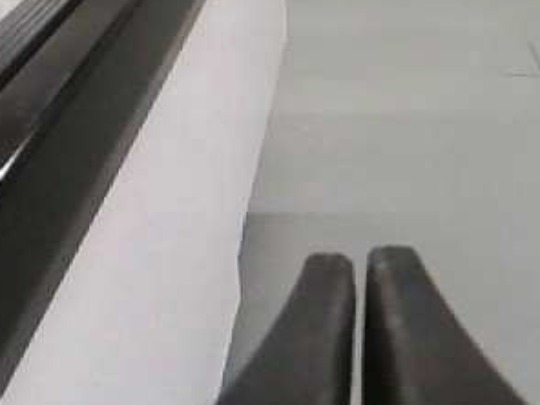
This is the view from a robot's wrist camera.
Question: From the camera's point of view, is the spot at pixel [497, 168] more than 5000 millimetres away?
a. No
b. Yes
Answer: a

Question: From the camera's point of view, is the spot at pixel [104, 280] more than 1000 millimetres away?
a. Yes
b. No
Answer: b

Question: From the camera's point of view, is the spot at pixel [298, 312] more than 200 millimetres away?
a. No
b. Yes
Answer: a

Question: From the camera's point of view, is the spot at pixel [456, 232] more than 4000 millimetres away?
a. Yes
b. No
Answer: b

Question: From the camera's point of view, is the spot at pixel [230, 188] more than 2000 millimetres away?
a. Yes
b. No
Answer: b

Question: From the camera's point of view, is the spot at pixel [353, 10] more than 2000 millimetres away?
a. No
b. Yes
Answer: b

